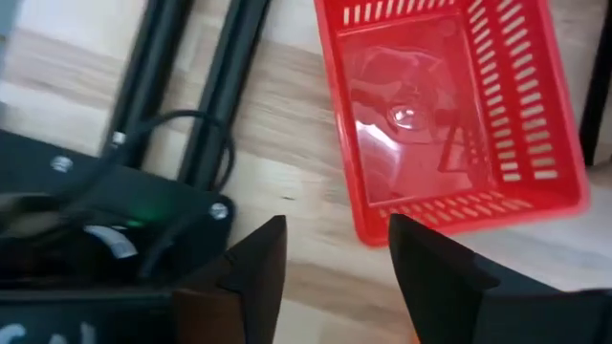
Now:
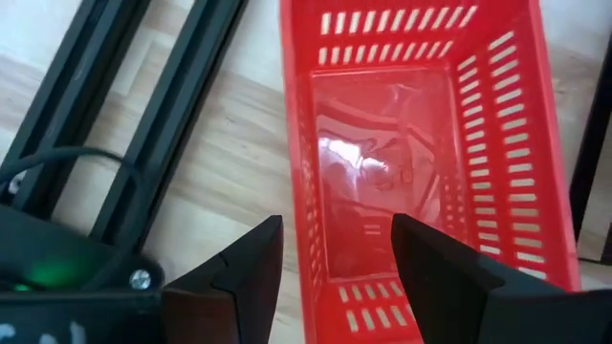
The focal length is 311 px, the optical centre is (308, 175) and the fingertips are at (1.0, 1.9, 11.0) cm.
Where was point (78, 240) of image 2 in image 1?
[167, 184]
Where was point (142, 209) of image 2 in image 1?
[213, 155]
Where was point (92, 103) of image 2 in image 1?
[163, 80]
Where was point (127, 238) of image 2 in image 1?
[204, 177]
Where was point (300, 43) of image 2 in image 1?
[327, 4]
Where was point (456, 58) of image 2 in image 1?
[466, 3]
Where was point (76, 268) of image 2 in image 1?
[169, 207]
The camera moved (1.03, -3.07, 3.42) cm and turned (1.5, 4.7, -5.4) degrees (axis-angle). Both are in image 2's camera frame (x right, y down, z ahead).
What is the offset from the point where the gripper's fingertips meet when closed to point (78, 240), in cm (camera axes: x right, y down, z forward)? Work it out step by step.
In image 1: (167, 184)
Lens distortion: small
Corrected for the turn = (167, 184) rotated by (-1.5, -4.7, 5.4) degrees = (134, 178)
Parallax in y = 178 - 240 = -62 px
Pixels from centre = 178 - 175 = 3 px
Depth = (focal length * move down - pixels from centre * move ahead) / parallax = (311 * (-3.07) - 3 * 3.42) / (-62) = (-954.77 - 10.26) / (-62) = -965.03 / (-62) = 15.6 cm
Right of the camera ~ -11.7 cm
Down from the camera ~ 3.3 cm
Offset = (right, down, depth) - fingertips = (-11.7, 3.3, 15.6) - (1.0, 1.9, 11.0) = (-12.7, 1.4, 4.6) cm
Between the fingers? no
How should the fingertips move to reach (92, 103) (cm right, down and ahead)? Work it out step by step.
In image 1: (163, 80)
Lens distortion: small
Corrected for the turn = (163, 80) rotated by (-1.5, -4.7, 5.4) degrees = (142, 70)
Parallax in x = 142 - 92 = 50 px
Pixels from centre = 142 - 308 = -166 px
Depth = (focal length * move right - pixels from centre * move ahead) / parallax = (311 * 1.03 - (-166) * 3.42) / 50 = (320.33 - (-567.72)) / 50 = 888.05 / 50 = 17.8 cm
Right of the camera ~ -12.6 cm
Down from the camera ~ -4.2 cm
Offset = (right, down, depth) - fingertips = (-12.6, -4.2, 17.8) - (1.0, 1.9, 11.0) = (-13.6, -6.1, 6.8) cm
Between the fingers? no
